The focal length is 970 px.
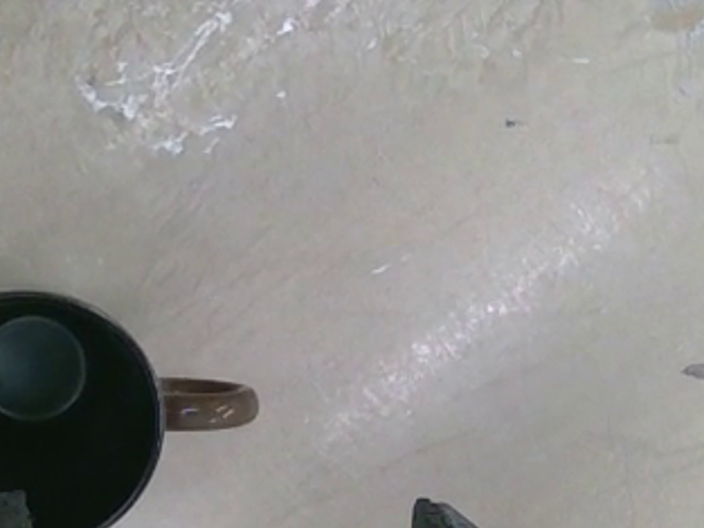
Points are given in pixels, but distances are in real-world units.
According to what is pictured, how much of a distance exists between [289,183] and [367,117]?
1.40 inches

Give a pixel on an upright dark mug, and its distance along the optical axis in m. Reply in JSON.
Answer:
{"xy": [23, 423], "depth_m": 0.248}

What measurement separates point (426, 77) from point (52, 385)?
0.564 feet

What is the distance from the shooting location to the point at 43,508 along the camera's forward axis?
0.778ft

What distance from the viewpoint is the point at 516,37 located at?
1.160 feet

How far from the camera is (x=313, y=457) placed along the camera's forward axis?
34.2 centimetres

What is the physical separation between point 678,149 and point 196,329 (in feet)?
0.630

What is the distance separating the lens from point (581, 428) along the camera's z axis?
1.227ft

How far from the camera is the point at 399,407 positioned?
13.81 inches

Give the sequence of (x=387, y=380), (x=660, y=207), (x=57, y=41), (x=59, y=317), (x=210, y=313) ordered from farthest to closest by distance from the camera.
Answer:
(x=660, y=207)
(x=387, y=380)
(x=210, y=313)
(x=57, y=41)
(x=59, y=317)

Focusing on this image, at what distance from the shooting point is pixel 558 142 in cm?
36.2

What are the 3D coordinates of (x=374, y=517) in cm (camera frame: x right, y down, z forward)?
(0.8, 9.4, 35.1)

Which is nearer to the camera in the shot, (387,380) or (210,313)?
(210,313)

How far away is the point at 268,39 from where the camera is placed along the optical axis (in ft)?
1.073

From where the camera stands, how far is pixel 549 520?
0.373 metres

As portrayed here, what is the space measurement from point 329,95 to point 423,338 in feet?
0.301

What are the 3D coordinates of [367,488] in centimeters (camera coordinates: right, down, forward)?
(0.5, 8.2, 34.9)

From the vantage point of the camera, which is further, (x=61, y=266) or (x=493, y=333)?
(x=493, y=333)
